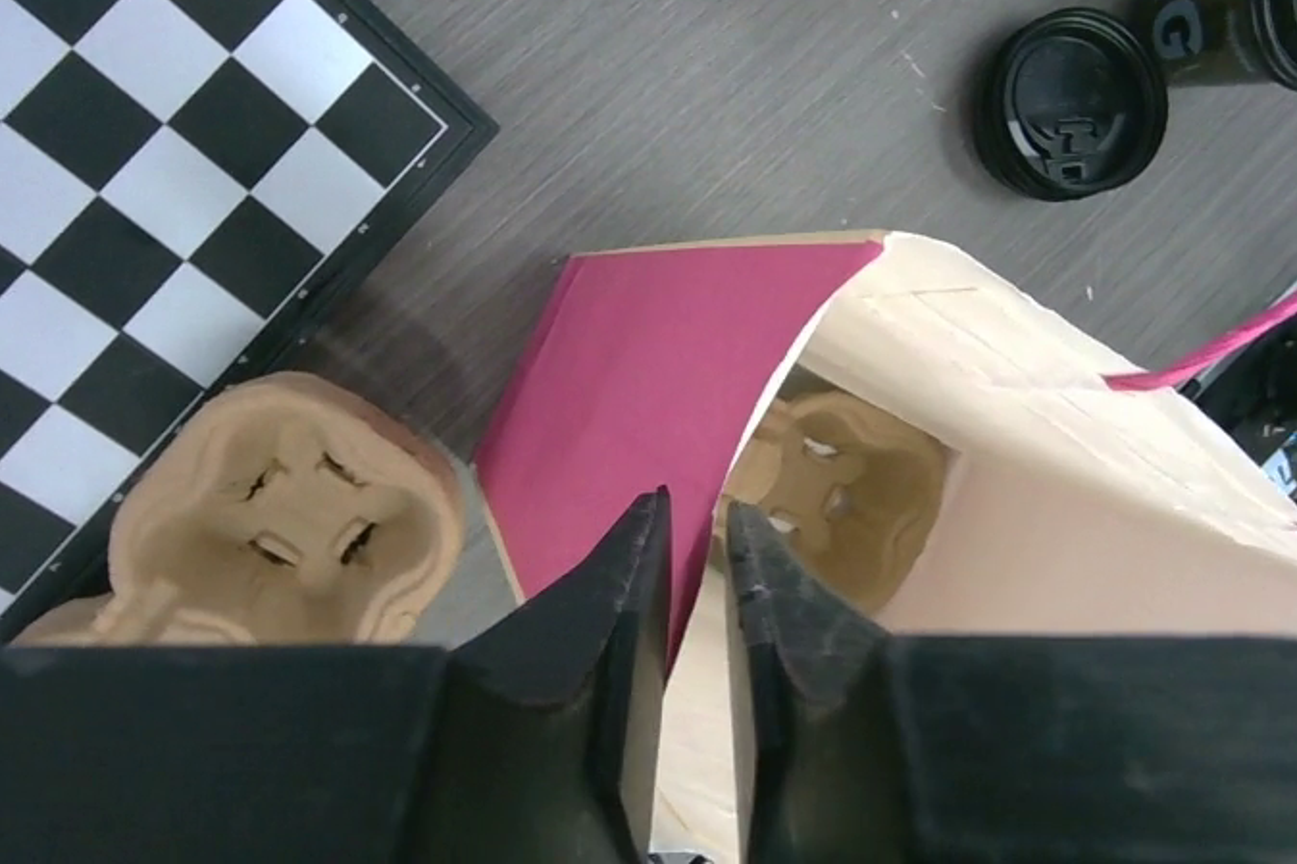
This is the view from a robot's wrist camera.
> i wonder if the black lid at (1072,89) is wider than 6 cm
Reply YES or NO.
YES
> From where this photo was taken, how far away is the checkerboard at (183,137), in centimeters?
30.9 cm
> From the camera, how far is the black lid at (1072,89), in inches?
16.6 in
